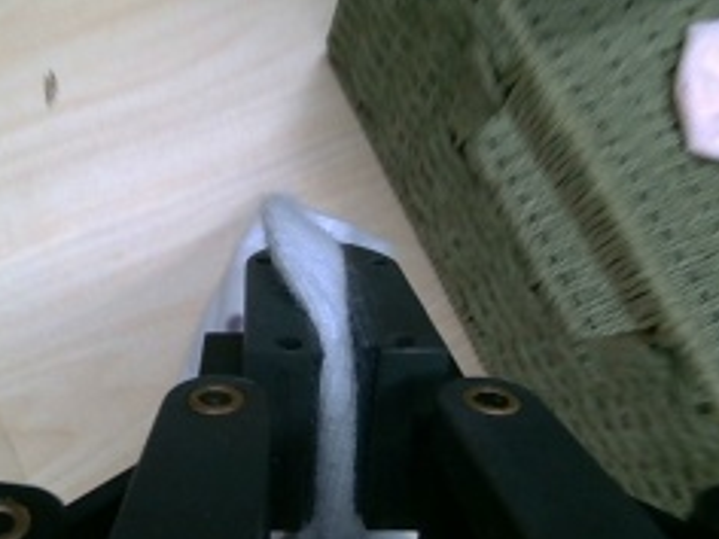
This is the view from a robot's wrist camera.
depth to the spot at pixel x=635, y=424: 22.3 cm
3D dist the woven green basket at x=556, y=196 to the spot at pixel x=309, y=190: 12.4 cm
